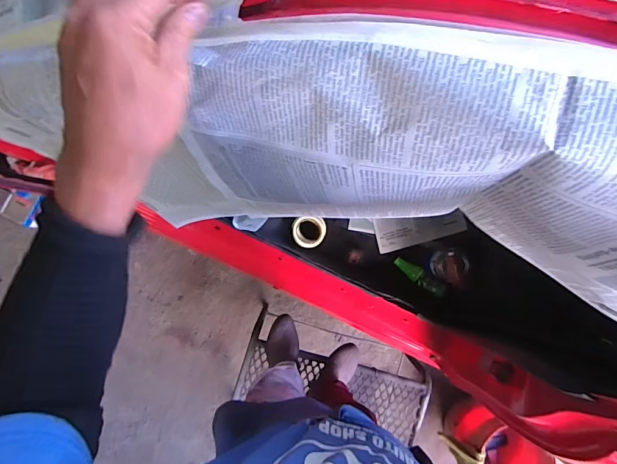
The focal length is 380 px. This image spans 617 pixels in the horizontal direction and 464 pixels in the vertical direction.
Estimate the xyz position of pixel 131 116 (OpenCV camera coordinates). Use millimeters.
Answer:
(-101, -66, 219)

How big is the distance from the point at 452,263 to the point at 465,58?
1047mm

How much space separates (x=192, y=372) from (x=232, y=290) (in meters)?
0.42

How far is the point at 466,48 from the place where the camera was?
0.734 feet

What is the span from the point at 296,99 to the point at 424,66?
8.5 centimetres

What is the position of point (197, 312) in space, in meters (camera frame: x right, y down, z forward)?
(-0.521, 0.379, 1.793)

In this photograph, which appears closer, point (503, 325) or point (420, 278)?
point (503, 325)

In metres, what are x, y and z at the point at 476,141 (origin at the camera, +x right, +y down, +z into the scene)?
(0.102, -0.055, 0.231)

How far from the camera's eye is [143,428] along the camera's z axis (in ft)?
5.85

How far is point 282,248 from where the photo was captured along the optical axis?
1209mm

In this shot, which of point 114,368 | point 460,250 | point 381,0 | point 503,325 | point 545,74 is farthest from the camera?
point 114,368

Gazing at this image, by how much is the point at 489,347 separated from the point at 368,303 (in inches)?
14.39

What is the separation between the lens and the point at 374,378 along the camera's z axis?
137.1cm

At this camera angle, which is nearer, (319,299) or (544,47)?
(544,47)

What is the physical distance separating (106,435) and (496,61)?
211.3 centimetres

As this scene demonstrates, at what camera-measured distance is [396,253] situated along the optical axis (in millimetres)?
1307

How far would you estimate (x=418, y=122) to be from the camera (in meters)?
0.24

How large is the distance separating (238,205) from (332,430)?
274mm

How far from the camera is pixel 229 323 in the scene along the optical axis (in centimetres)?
180.8

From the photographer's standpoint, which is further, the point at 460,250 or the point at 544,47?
the point at 460,250

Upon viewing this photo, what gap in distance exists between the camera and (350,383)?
136.7cm

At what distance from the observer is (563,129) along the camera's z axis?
0.21 metres

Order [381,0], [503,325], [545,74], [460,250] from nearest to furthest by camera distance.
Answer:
[545,74], [381,0], [503,325], [460,250]
